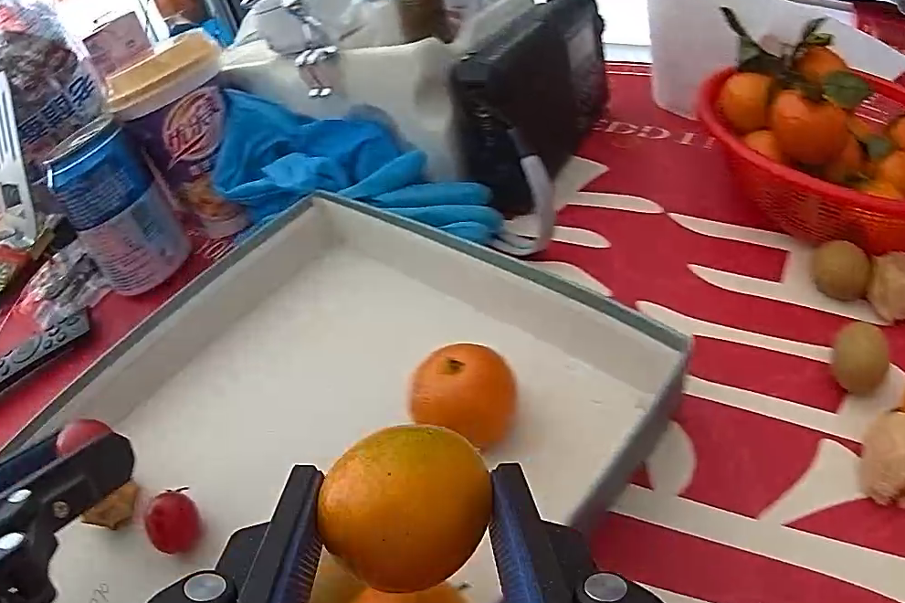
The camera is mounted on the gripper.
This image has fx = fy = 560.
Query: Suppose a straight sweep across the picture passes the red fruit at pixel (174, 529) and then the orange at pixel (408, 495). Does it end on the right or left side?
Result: right
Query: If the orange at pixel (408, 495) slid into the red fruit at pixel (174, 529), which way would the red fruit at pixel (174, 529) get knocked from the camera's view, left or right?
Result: left
